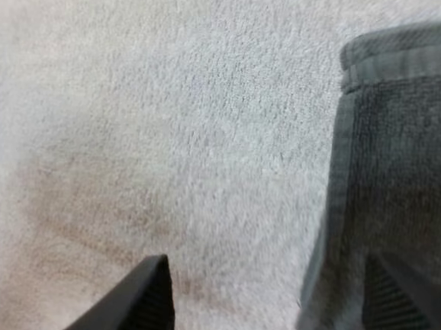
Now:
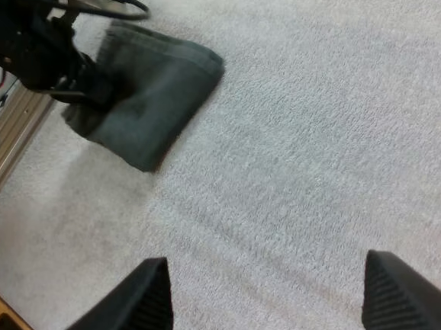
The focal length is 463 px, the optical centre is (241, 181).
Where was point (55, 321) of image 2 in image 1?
out of view
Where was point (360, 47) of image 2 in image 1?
out of view
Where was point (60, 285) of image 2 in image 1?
out of view
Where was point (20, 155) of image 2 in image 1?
out of view
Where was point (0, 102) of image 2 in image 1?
out of view
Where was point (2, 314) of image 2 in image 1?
out of view
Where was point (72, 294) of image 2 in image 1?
out of view
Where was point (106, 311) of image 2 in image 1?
on the gripper
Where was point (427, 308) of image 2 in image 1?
on the gripper
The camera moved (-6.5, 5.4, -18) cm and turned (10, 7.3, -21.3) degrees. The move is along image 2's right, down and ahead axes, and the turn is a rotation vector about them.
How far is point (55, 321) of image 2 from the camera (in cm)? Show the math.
Same point in image 1: out of view, so can't triangulate
Depth by eye ≈ 48.3 cm
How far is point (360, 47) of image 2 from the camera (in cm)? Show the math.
Same point in image 1: out of view, so can't triangulate
Depth by eye ≈ 46.2 cm
